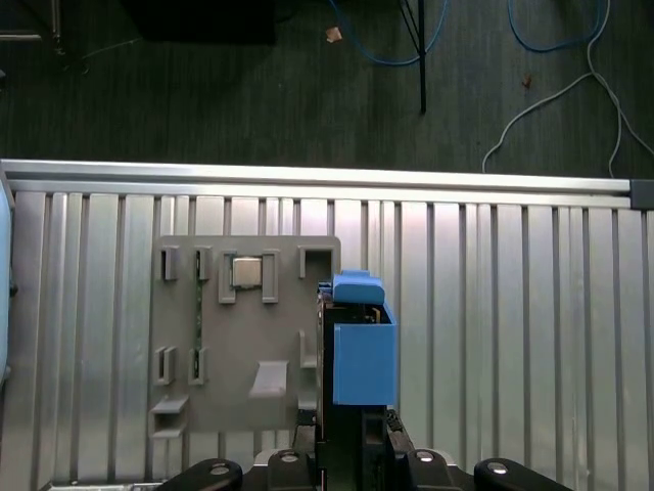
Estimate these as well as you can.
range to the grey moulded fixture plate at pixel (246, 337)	44.7 centimeters
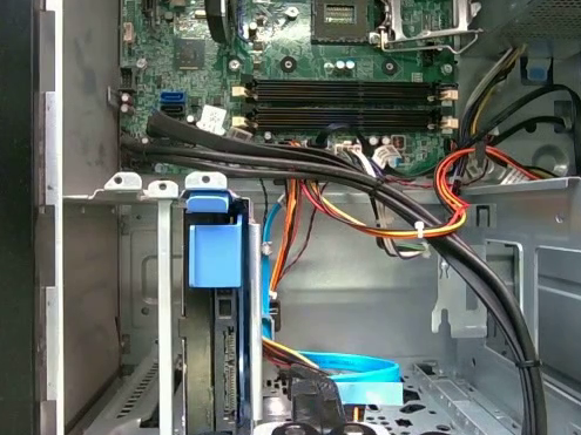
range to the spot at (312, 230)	35.6 centimeters
